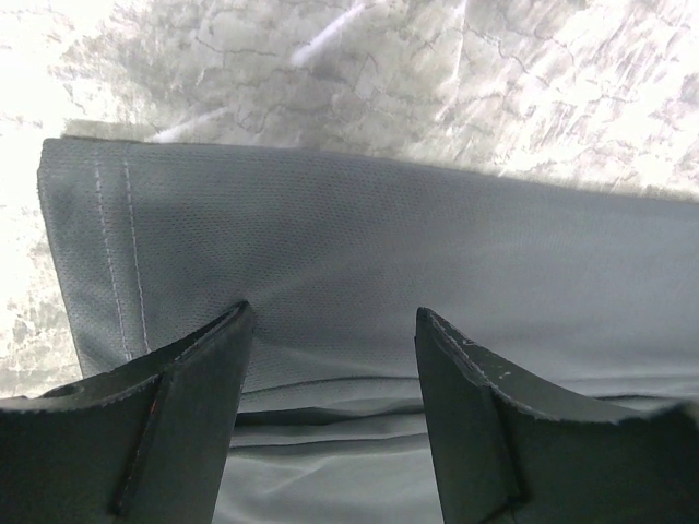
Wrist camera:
**Question:** Is the point at column 475, row 116 farther from the camera than the point at column 193, row 389?
(A) Yes
(B) No
**Answer:** A

**Question:** Is the point at column 518, row 55 farther from the camera than the point at column 174, row 402?
(A) Yes
(B) No
**Answer:** A

**Question:** Is the point at column 573, row 105 farther from the camera than the point at column 316, row 18?
(A) No
(B) Yes
**Answer:** B

